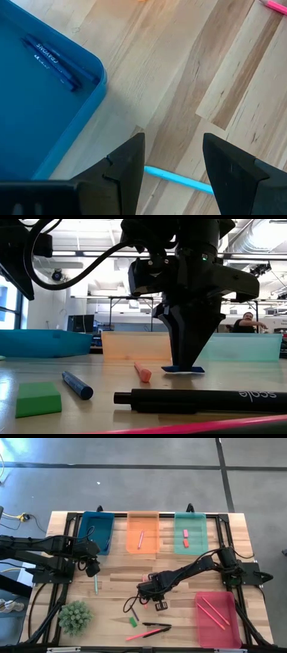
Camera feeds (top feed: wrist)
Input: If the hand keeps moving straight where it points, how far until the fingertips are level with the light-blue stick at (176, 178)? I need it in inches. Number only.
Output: 3.7
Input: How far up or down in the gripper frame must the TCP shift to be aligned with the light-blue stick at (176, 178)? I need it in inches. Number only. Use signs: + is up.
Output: -4.0
